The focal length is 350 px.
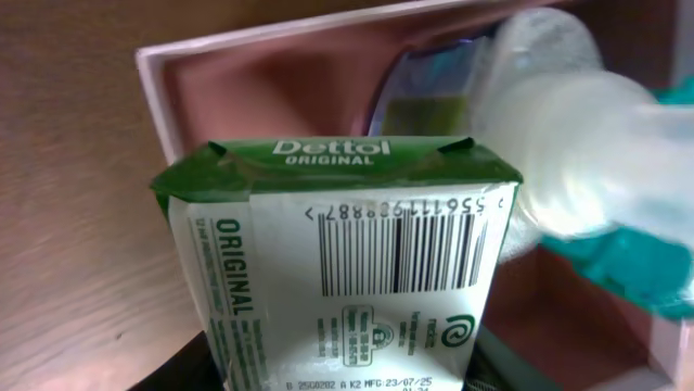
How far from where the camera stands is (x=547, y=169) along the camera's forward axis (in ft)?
0.268

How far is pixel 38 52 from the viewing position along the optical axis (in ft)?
0.517

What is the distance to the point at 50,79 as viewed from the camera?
0.161 meters

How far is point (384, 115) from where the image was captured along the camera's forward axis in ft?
0.572

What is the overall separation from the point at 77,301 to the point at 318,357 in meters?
0.187

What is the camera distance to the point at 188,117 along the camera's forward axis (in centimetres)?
17.7

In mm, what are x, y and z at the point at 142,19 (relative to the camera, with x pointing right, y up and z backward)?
(-97, 83, -163)

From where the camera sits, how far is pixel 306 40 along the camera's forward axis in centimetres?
18.0

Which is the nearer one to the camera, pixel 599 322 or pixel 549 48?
pixel 549 48

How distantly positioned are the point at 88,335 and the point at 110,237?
0.194 feet

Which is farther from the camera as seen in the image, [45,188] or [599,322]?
[599,322]

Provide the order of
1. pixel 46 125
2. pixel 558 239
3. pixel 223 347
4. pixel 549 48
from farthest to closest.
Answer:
pixel 46 125
pixel 558 239
pixel 549 48
pixel 223 347

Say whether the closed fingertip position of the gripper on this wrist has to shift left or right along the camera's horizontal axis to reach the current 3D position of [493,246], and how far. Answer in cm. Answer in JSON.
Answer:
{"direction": "right", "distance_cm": 2.4}

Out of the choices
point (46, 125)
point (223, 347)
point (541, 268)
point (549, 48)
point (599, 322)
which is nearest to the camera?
point (223, 347)

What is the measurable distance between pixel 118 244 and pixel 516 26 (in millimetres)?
205

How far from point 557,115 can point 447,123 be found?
0.126 feet

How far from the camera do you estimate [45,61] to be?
6.25 inches

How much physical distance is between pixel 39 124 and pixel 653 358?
32.7 centimetres

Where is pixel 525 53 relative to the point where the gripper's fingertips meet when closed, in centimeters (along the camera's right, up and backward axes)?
(5.1, 7.4, -0.3)

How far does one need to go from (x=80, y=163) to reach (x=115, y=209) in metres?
0.027

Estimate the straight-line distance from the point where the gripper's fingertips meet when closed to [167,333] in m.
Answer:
0.157

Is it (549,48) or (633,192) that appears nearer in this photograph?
(633,192)

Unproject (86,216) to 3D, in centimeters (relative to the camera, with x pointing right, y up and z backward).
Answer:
(-13.4, -1.0, -17.9)

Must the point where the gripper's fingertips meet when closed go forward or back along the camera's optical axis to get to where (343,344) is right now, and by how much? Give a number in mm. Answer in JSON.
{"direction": "back", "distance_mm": 31}

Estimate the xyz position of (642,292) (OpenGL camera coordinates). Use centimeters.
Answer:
(8.5, -2.8, -10.0)

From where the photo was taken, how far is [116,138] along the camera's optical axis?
17.3 centimetres

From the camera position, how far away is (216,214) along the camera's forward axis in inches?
2.00
